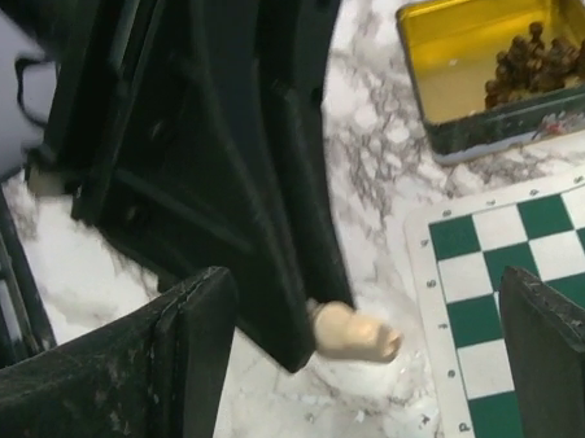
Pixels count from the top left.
* **depth reading for the point at x=496, y=185 (m):** 0.459
* **d(the point at x=542, y=277, the point at x=415, y=296) (m):** 0.098
* **the point at x=30, y=232 camera range (m):** 0.635
* **distance from camera to the point at x=542, y=9 (m):** 0.539
* **the point at x=496, y=185 distance from the point at x=238, y=437 (m):** 0.284
* **further back: the point at x=135, y=14 or the point at x=238, y=437:** point at x=238, y=437
* **the point at x=415, y=296 camera range (m):** 0.432
